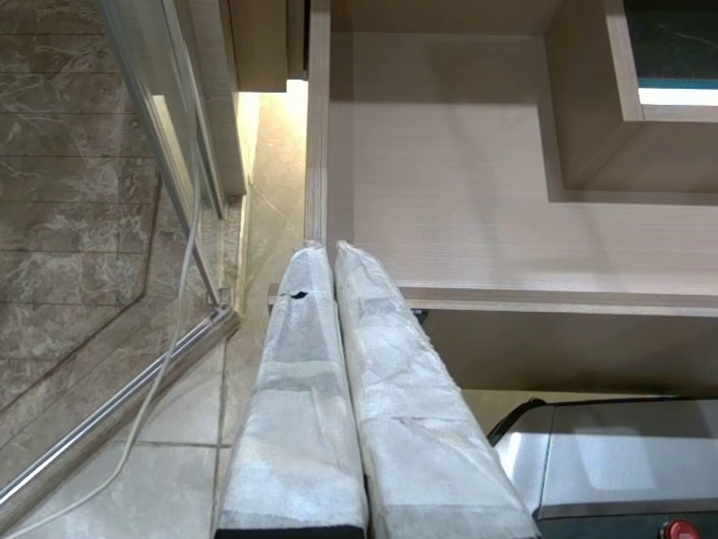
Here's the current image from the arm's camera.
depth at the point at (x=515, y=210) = 0.625m.
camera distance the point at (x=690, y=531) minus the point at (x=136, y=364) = -0.195m.
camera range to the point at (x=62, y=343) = 0.746m.
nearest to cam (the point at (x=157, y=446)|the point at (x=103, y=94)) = The point at (x=157, y=446).
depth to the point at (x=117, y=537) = 0.679m.
